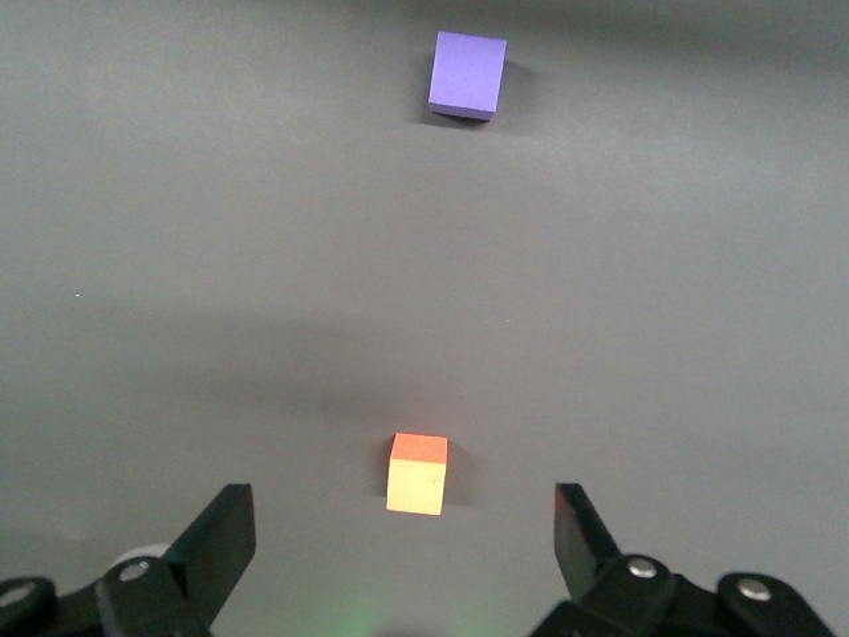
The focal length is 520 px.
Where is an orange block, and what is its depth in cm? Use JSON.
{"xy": [419, 457], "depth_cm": 55.8}
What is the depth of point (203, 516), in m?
0.130
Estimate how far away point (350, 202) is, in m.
0.539
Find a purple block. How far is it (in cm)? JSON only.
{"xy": [467, 60], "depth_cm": 45.2}
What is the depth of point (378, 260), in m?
0.552
